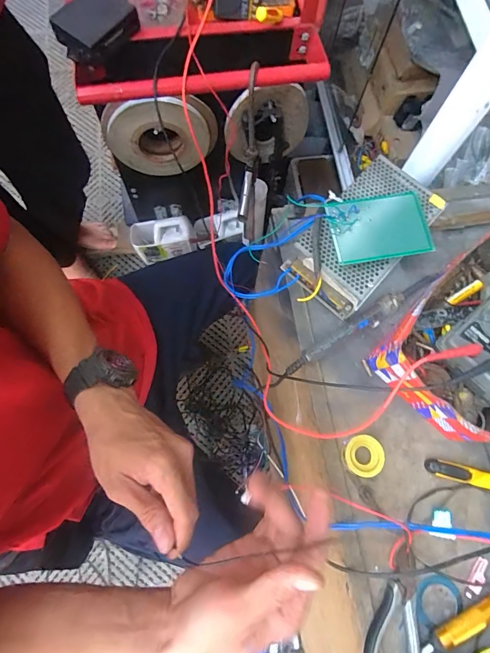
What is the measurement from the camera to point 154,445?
320 mm

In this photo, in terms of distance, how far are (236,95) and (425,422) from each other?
56.3 cm

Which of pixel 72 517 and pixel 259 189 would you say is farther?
pixel 259 189

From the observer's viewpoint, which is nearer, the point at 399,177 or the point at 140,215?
the point at 399,177

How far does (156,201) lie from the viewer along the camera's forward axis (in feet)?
2.750

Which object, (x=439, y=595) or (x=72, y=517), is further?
(x=72, y=517)

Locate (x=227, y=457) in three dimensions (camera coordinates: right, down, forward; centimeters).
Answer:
(-4.9, 36.9, 104.0)

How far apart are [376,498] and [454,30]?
867 mm

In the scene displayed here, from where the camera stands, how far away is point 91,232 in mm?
1173

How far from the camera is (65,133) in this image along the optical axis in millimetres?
798

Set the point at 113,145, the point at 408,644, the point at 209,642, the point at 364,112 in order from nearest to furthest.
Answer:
the point at 209,642, the point at 408,644, the point at 113,145, the point at 364,112

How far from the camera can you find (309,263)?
0.463 metres

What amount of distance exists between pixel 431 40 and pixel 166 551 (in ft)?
3.212

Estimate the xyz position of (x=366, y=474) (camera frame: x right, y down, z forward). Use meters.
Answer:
(0.140, 0.172, 0.426)

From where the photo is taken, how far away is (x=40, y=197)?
1.014 metres

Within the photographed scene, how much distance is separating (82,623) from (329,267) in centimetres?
42.0

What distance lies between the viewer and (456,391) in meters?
0.432

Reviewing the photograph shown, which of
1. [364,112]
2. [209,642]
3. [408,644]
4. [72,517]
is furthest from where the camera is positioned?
[364,112]

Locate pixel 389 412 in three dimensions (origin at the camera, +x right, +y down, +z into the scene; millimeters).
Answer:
(183, 109, 468)

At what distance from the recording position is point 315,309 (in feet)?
1.623

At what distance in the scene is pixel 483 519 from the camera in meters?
0.440

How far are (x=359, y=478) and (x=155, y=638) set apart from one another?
0.870 feet

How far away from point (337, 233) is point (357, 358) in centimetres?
16.1
